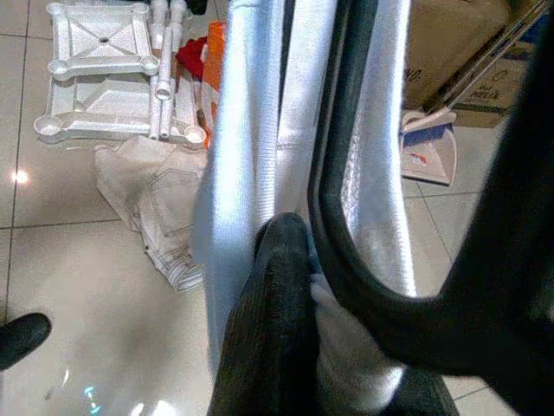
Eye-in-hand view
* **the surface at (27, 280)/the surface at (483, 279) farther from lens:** surface at (27, 280)
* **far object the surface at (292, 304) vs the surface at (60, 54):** surface at (60, 54)
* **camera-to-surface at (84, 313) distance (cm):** 68.7
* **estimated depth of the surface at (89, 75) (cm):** 92.6
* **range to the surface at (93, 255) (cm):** 74.5
